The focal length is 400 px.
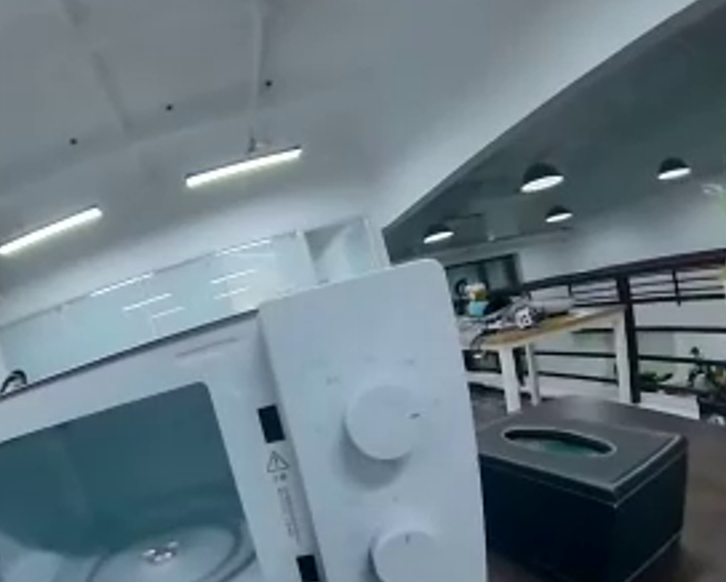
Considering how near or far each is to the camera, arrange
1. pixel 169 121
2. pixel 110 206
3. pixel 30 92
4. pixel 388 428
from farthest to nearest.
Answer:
pixel 110 206
pixel 169 121
pixel 30 92
pixel 388 428

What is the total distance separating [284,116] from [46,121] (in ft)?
9.18

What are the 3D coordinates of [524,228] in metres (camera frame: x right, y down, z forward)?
(2.314, -0.957, 6.259)

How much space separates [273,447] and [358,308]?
0.323 feet

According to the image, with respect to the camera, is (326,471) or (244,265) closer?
(326,471)

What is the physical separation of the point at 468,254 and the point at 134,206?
4748 millimetres

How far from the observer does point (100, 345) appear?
180.81 inches

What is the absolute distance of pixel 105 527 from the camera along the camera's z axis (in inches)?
15.45

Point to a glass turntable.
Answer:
(132, 559)

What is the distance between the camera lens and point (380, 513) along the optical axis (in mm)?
197

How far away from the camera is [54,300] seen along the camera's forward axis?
14.895ft

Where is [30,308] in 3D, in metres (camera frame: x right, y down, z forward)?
(-4.445, -0.095, 4.418)

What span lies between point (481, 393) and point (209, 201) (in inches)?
161.13

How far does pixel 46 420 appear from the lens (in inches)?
8.08

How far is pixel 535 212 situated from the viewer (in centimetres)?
635.2

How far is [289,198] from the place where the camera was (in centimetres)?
565.6

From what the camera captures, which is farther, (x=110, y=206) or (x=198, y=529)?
(x=110, y=206)

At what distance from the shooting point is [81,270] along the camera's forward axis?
4699mm
